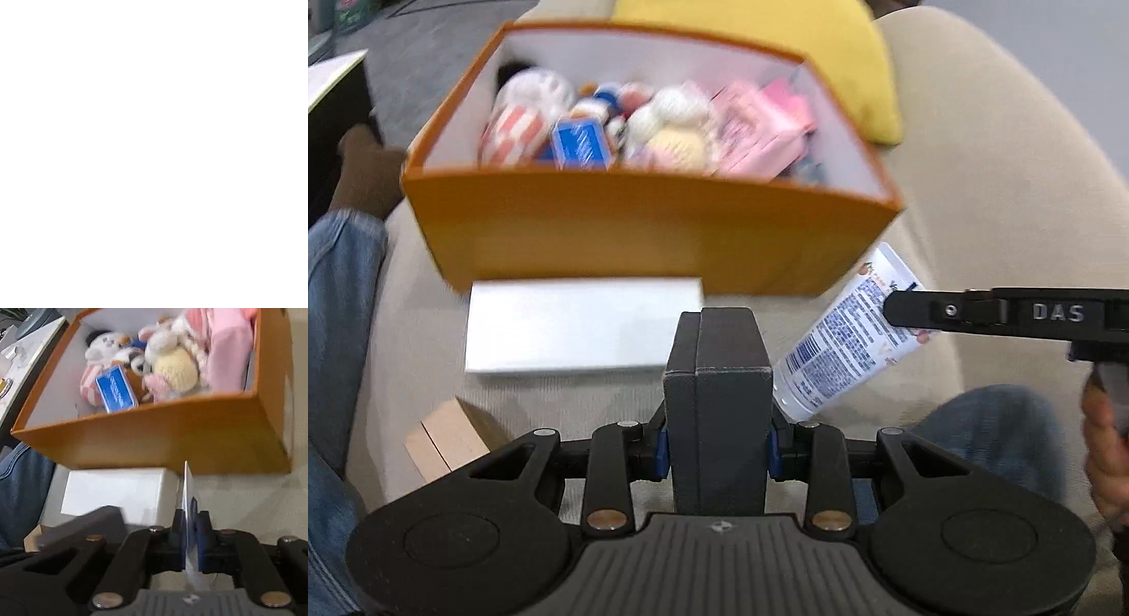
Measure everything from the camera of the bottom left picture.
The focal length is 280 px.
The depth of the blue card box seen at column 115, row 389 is 333mm.
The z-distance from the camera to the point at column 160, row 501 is 271mm.
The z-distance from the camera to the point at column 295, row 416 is 254mm.
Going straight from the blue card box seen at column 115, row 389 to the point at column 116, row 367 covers 26mm.
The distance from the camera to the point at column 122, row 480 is 304mm.
